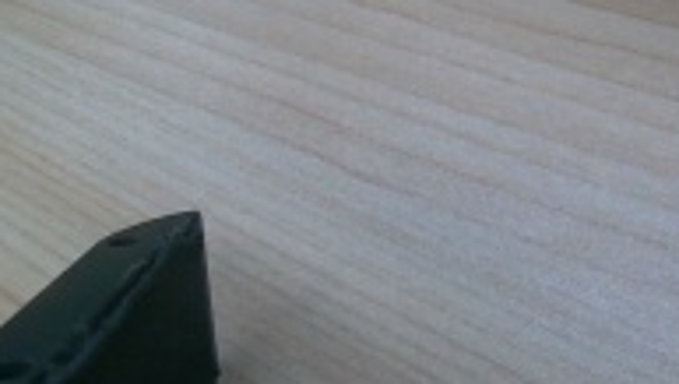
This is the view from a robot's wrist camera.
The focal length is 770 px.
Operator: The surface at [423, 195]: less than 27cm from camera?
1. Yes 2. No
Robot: 1
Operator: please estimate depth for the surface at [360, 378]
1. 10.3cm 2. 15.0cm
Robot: 1
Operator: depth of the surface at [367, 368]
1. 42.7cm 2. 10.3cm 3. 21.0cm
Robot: 2
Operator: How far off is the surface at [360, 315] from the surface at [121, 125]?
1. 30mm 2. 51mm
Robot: 2
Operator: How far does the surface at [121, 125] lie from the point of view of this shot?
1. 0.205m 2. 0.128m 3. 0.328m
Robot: 2
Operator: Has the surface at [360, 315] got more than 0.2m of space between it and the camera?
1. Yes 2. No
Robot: 2
